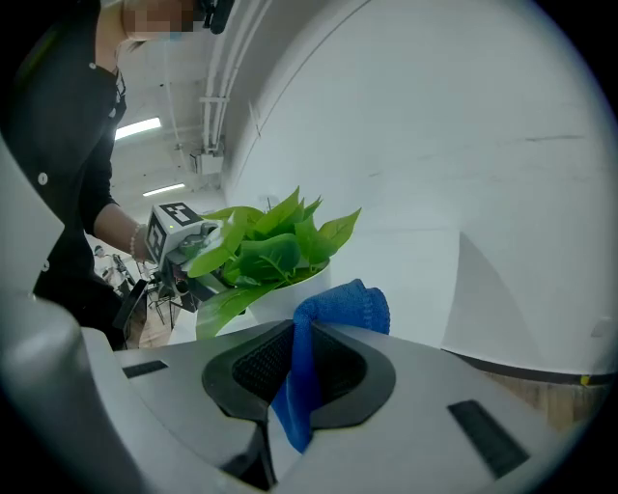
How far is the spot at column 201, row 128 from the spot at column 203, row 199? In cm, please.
Approximately 319.0 centimetres
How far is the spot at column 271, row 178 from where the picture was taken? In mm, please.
Approximately 1591 millimetres
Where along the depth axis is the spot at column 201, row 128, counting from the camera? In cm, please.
Approximately 194.9 centimetres
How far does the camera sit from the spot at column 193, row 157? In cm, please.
Approximately 241.6 centimetres
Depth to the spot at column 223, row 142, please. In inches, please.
Approximately 107.5 inches
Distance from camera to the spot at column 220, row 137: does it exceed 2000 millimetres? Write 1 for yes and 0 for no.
1
